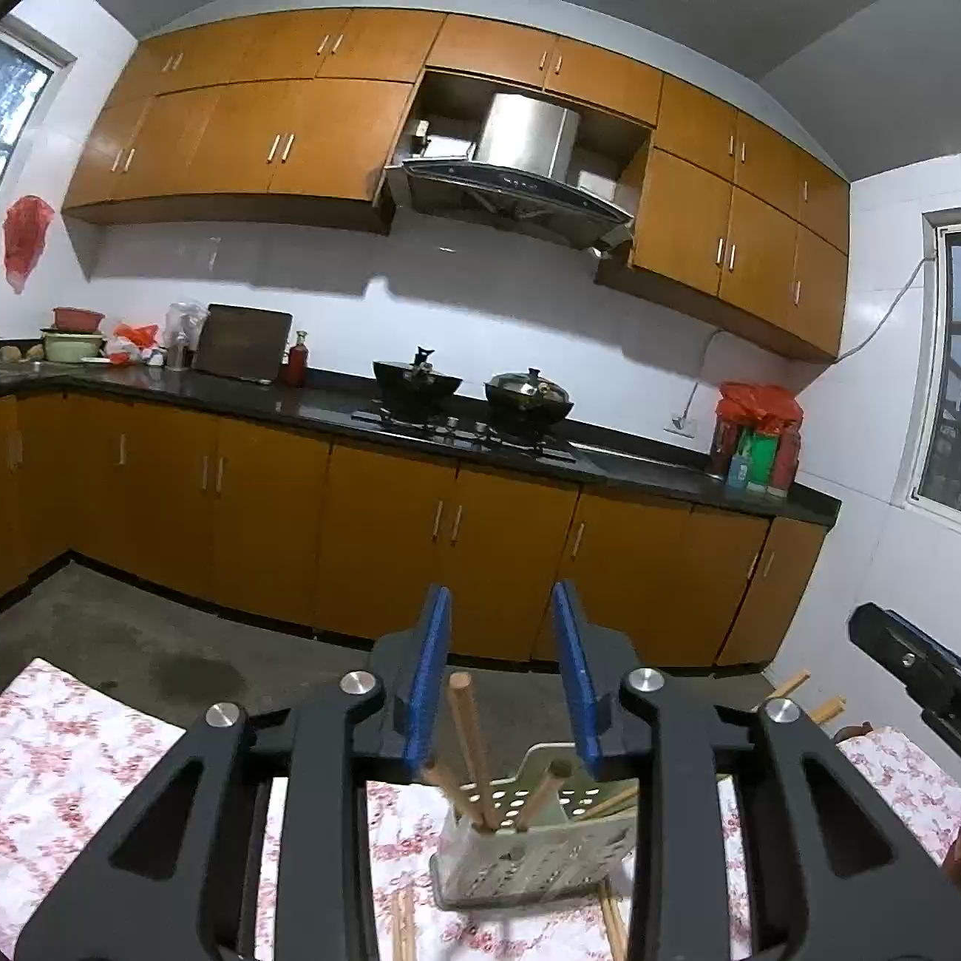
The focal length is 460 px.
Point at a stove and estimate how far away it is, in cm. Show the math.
Location: (448, 432)
Edge pixels: (351, 414), (579, 456)
Span in the image = √((579 - 351)² + (456 - 414)²) = 232 px
Physical span ≈ 79.1 cm
Depth = focal length × physical span / span in the image = 460 × 79.1 / 232 = 156.8 cm
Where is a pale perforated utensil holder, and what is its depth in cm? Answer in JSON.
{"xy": [562, 855], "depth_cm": 21.5}
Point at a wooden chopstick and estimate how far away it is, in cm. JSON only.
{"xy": [460, 692], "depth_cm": 13.1}
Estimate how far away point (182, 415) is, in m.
1.172
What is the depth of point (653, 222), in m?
1.415
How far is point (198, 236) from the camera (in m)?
1.518
